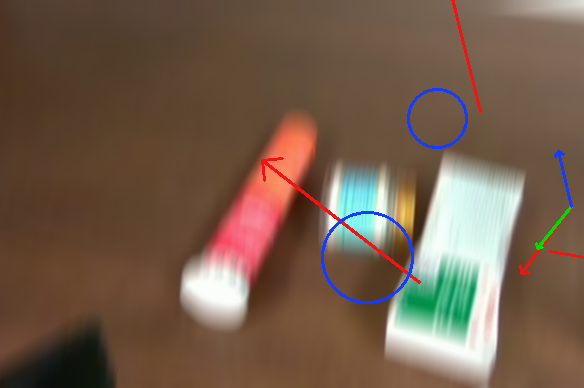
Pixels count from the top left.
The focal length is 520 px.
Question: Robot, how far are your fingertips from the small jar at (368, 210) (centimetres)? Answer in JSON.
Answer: {"estimate_cm": 19}

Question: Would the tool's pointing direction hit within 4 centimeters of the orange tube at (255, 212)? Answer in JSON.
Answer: {"estimate": false}

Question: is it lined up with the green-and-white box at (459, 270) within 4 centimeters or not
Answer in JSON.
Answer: {"estimate": false}

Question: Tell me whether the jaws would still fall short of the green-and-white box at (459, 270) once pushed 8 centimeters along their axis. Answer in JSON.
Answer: {"estimate": true}

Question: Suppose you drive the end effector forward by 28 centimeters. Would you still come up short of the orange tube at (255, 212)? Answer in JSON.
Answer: {"estimate": false}

